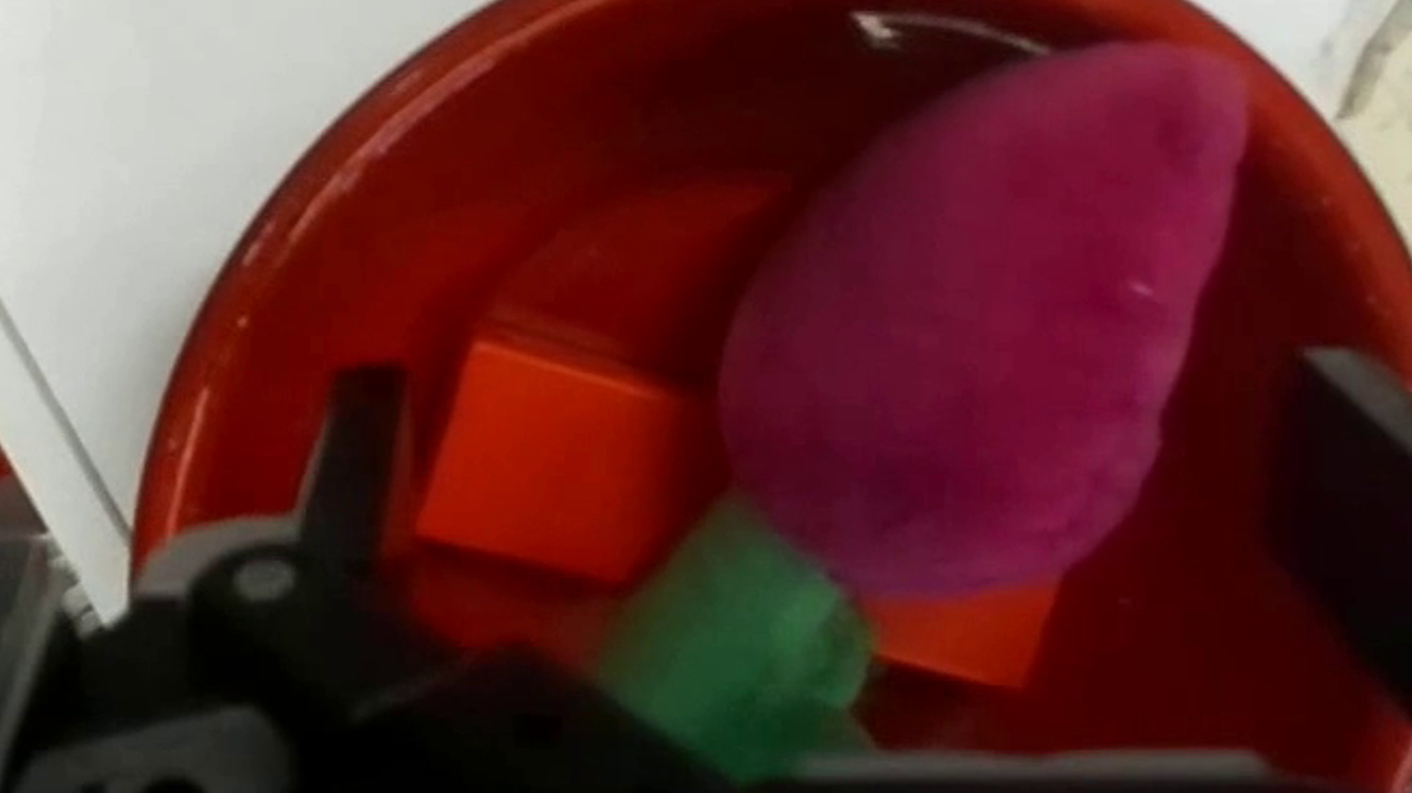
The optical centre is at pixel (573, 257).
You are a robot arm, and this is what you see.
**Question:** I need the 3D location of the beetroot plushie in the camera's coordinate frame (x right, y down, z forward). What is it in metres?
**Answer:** (0.046, 0.007, 0.171)

